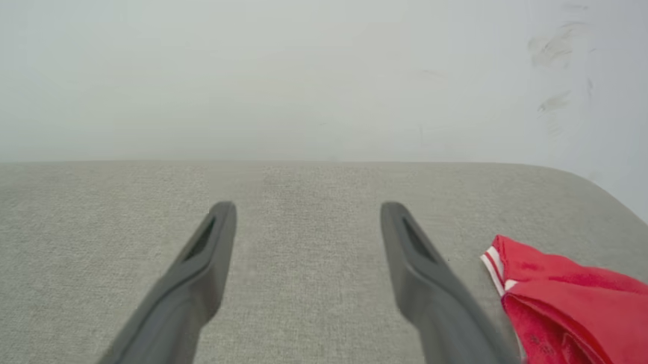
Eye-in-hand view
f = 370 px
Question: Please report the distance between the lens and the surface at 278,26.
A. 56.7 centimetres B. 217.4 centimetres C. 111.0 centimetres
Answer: A

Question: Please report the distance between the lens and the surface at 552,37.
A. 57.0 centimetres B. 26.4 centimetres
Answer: A

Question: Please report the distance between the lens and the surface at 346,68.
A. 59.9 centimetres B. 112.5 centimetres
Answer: A

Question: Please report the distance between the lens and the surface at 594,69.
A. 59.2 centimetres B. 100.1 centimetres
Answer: A

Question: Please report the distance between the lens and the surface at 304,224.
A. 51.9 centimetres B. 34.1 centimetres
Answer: B

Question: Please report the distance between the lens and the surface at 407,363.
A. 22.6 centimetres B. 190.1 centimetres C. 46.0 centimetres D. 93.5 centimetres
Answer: A

